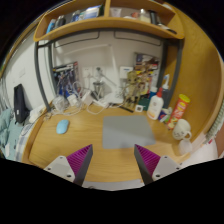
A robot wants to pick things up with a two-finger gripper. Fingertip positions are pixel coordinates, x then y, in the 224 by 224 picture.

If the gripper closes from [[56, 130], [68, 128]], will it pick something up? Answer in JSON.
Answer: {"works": true}

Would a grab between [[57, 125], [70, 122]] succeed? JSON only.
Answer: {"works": true}

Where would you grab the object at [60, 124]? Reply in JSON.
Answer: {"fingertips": [[55, 130], [67, 132]]}

